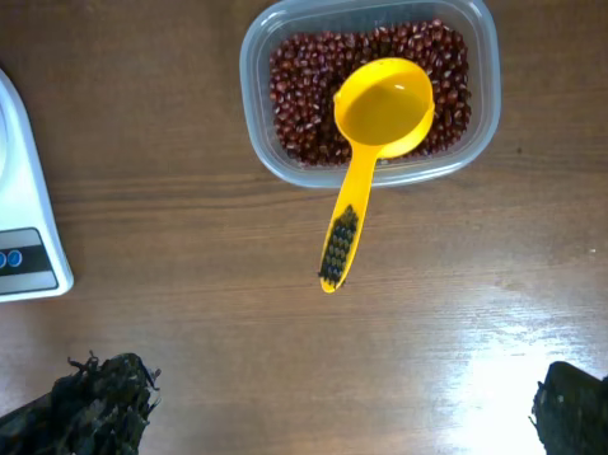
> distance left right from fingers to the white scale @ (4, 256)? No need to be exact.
Left by 11 in.
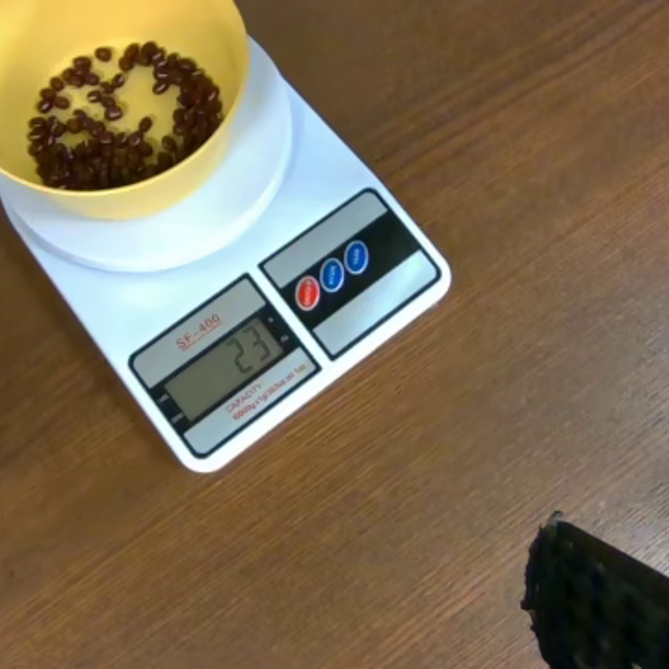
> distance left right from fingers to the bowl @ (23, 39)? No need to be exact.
Left by 4 in.
